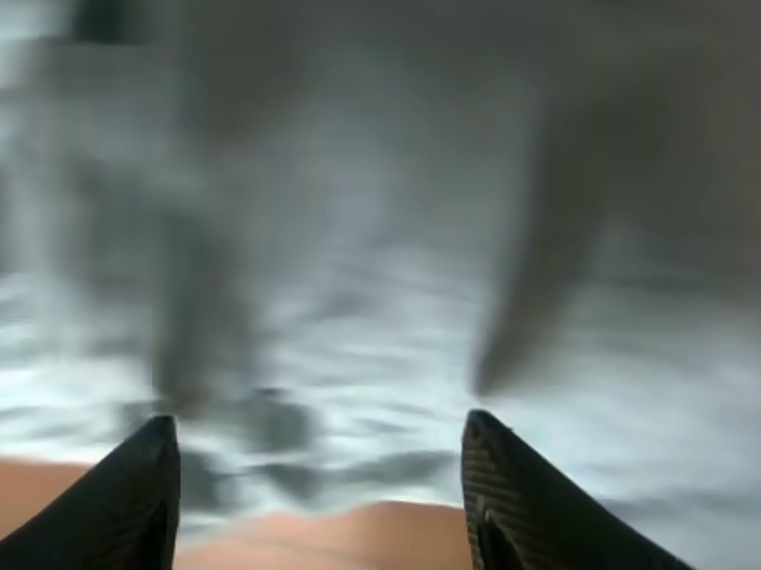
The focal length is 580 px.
### Find the left/right offset of the fabric @ 685,381 relative to the tips of the gripper. [cm] No need to be exact.
9 right

### how far forward must the claw go to be level with the fabric @ 685,381
[cm] No need to be exact. Digits only.
4

